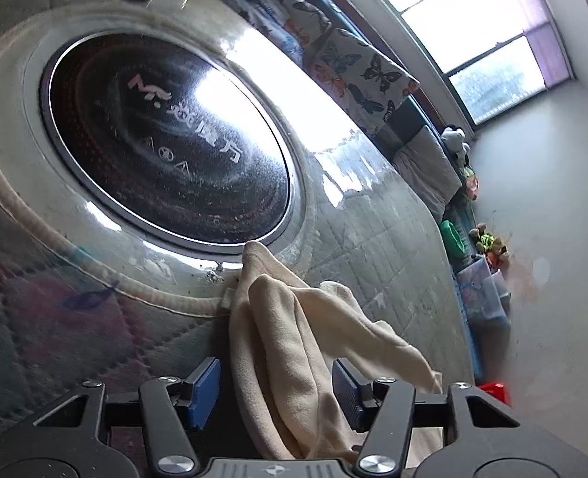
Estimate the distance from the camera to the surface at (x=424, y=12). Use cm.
235
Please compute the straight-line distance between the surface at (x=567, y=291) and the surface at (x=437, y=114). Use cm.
180
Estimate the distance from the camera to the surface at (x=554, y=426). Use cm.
140
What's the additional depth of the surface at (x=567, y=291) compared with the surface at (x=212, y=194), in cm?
154
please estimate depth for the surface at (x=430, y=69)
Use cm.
262
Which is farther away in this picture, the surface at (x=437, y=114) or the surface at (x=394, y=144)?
surface at (x=437, y=114)
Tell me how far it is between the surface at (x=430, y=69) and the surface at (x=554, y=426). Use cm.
286
